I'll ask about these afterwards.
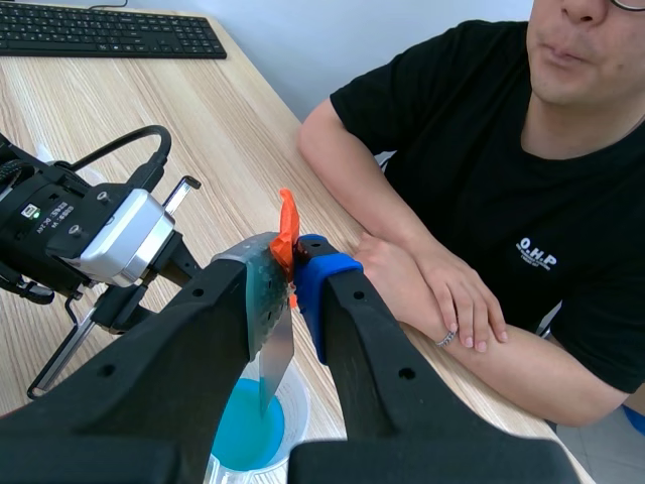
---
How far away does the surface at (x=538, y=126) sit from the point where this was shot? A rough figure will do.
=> 49 centimetres
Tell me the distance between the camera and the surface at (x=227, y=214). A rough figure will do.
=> 52 centimetres
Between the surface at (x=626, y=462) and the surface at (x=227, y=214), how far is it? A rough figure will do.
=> 160 centimetres
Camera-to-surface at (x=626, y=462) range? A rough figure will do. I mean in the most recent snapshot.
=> 132 centimetres
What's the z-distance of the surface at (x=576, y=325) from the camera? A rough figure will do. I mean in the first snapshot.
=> 49 centimetres
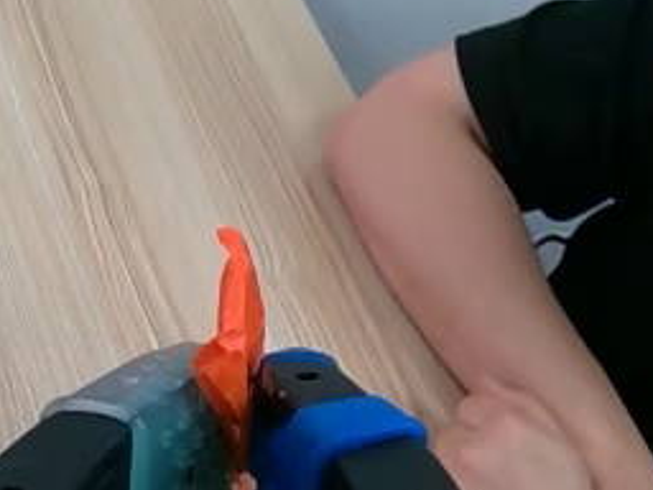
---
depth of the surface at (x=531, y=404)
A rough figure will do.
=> 52 centimetres
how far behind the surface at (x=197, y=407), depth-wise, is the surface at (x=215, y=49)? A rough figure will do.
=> 55 centimetres
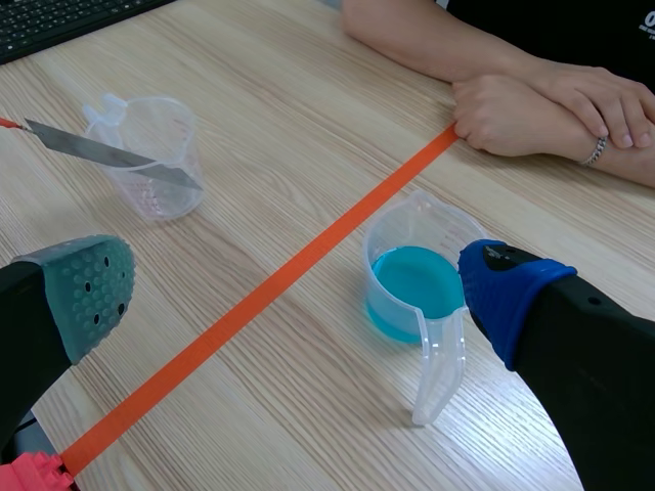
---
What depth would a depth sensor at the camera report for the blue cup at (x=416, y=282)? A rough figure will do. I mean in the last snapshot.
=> 34 centimetres
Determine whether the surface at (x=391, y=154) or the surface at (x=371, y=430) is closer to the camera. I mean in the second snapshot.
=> The surface at (x=371, y=430)
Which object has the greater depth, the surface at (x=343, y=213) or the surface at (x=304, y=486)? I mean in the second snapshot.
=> The surface at (x=343, y=213)
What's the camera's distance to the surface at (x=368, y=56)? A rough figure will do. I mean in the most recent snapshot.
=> 56 centimetres
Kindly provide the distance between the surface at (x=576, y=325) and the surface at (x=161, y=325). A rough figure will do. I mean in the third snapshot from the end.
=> 55 centimetres
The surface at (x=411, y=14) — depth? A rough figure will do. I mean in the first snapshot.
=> 76 centimetres
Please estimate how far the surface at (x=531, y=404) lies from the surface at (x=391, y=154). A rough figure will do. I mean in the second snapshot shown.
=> 17 centimetres
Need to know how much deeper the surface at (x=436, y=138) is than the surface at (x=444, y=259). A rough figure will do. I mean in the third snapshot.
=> 13 centimetres
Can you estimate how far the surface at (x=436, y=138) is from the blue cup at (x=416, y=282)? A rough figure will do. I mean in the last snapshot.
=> 21 centimetres
